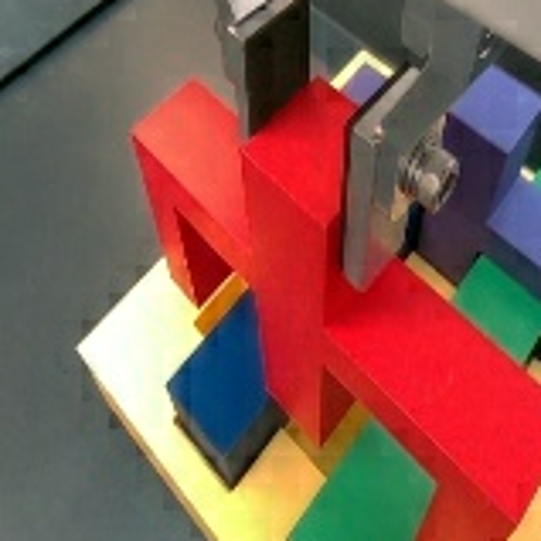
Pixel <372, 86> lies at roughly 11.0 inches from the camera.
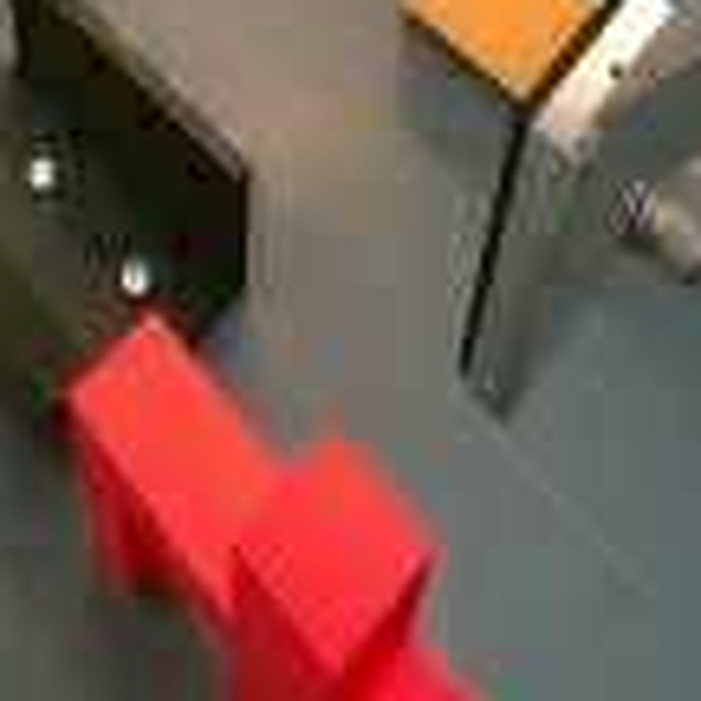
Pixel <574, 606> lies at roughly 12.7 inches from the camera.
